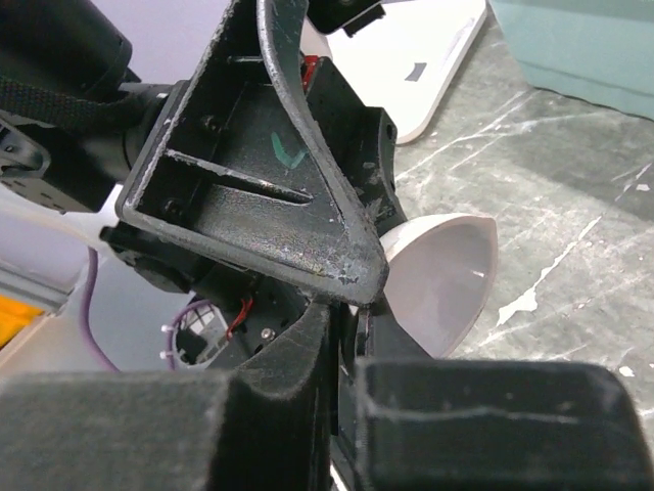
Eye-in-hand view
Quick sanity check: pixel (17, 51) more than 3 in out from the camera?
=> yes
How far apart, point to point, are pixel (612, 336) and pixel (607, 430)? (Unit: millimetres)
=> That's roughly 305 mm.
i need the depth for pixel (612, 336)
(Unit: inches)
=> 10.9 in from the camera.
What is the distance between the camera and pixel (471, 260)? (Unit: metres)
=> About 0.173 m from the camera.
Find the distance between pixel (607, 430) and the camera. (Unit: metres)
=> Its depth is about 0.029 m.
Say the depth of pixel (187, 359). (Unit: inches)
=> I'd say 19.0 in.
